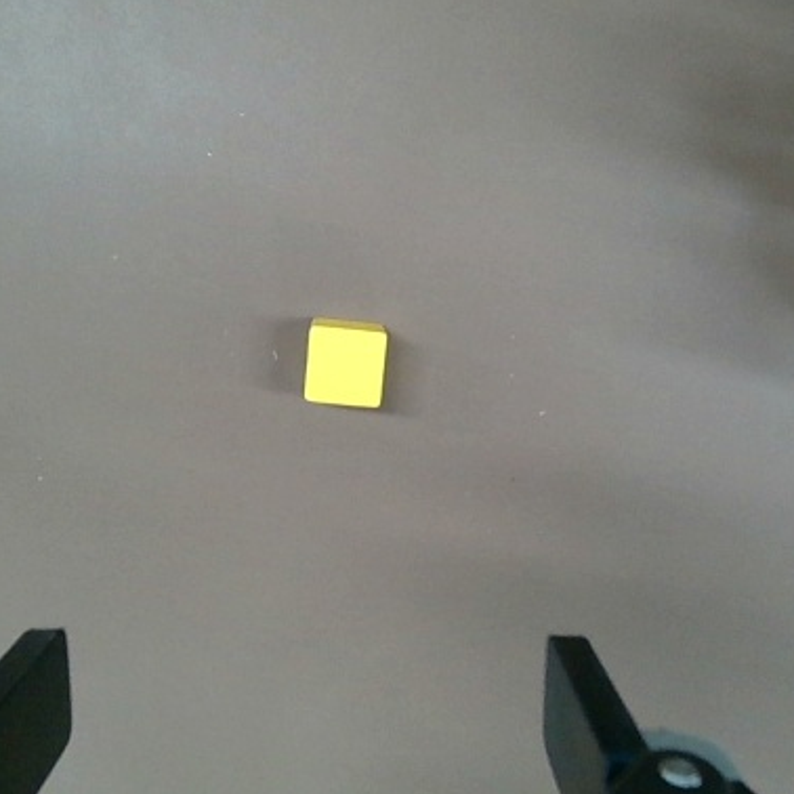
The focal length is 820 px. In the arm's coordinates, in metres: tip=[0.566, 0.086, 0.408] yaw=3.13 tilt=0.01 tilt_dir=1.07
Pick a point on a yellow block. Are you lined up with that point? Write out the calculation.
Yellow block: at (347, 351)
Where the gripper would land: (349, 382)
Error right in the picture ≈ -0.001 m
Error up in the picture ≈ 0.020 m
Picture right, in the arm's axes = (cos(yaw), sin(yaw)) = (cos(3.13), sin(3.13)) = (-1.000, 0.012)
Picture up, in the arm's axes = (-sin(yaw), cos(yaw)) = (-0.012, -1.000)
Move = error right × picture right + error up × picture up = -0.001 × (-1.000, 0.012) + 0.020 × (-0.012, -1.000) = (0.001, -0.020) m
New position = tip + move = (0.566, 0.086) + (0.001, -0.020) = (0.567, 0.066) m
Length of the move = √(0.001² + (-0.020)²) = 0.02002 m
Lined up (within 0.02 m)? 0.02002 ≥ 0.02, so no
